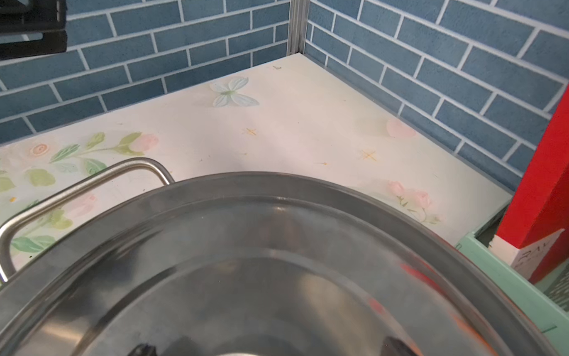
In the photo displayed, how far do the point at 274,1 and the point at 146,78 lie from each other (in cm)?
29.9

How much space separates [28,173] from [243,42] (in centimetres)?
45.4

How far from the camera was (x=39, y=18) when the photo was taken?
13.1 centimetres

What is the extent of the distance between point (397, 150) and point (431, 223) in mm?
143

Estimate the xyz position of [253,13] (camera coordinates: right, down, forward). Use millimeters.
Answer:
(-65, -312, 585)

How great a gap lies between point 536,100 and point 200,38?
0.554m

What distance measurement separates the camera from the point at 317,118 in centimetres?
54.1

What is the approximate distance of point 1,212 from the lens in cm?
34.0

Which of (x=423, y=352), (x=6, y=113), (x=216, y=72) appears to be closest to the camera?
(x=423, y=352)

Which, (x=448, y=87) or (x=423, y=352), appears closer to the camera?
(x=423, y=352)

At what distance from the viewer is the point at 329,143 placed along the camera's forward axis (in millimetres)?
494

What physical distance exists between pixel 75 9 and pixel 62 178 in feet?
0.811

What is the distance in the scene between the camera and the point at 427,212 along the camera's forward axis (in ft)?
1.344

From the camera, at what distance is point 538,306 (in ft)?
0.833

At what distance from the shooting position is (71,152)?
0.425 metres

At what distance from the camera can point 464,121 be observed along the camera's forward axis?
512mm

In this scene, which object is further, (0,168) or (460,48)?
(460,48)

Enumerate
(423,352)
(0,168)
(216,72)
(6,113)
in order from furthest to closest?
(216,72) > (6,113) > (0,168) > (423,352)

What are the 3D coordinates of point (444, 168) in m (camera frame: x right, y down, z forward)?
(0.254, -0.012, 0.474)

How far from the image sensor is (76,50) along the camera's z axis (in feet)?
1.490

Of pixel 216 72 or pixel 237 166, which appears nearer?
pixel 237 166

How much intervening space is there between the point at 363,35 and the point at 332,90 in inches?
5.16

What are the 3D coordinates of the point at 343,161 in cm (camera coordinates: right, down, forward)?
(9.4, -2.4, 46.8)
